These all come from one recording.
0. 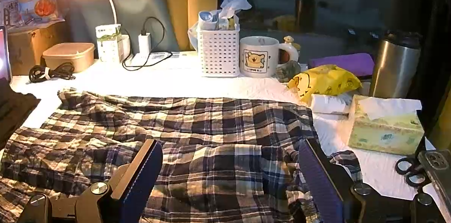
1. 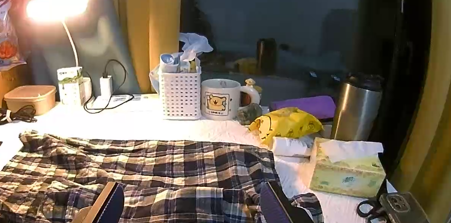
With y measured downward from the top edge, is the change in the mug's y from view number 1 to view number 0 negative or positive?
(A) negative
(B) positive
A
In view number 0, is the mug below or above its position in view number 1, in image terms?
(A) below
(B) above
B
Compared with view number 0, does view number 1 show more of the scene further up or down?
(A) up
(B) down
A
